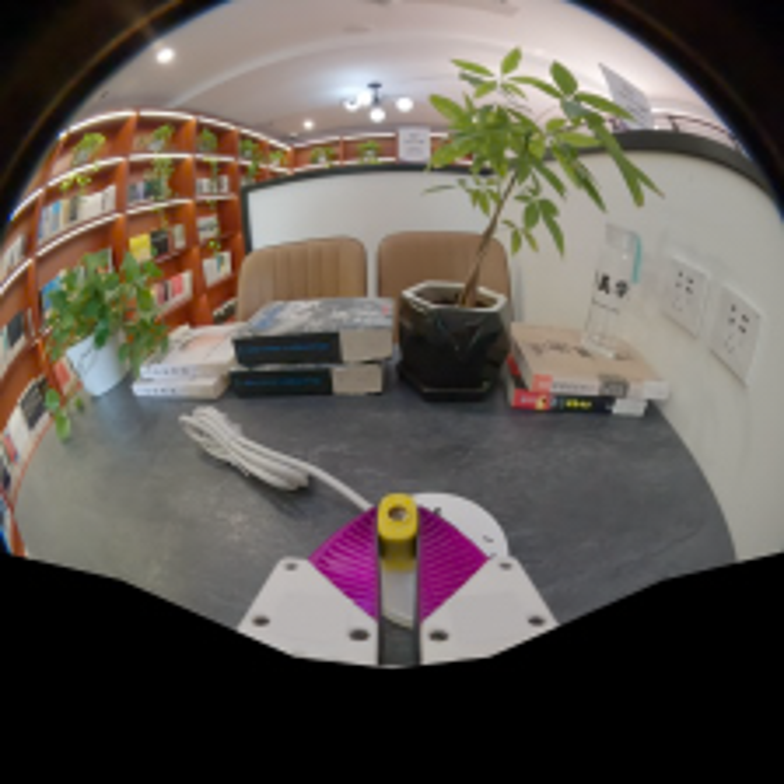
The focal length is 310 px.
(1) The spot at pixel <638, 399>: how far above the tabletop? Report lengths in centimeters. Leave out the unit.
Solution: 2.5
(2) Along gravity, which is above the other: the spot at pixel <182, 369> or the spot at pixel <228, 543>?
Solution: spot at pixel <182, 369>
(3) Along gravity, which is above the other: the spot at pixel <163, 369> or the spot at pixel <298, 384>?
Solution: spot at pixel <163, 369>
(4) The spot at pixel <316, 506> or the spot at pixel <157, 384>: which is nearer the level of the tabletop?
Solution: spot at pixel <316, 506>
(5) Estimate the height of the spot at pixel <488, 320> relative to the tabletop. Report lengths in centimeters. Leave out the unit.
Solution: 10.6
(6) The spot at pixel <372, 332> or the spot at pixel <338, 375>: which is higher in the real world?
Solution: spot at pixel <372, 332>
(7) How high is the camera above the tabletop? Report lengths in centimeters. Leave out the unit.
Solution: 21.5
